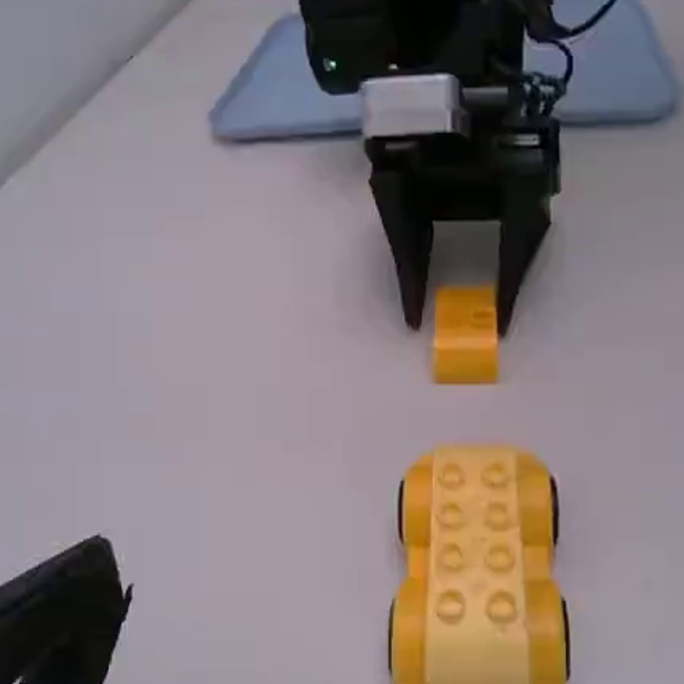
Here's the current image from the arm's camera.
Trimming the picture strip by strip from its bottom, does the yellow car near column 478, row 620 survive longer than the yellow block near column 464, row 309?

no

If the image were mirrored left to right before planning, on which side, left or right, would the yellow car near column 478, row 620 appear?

left

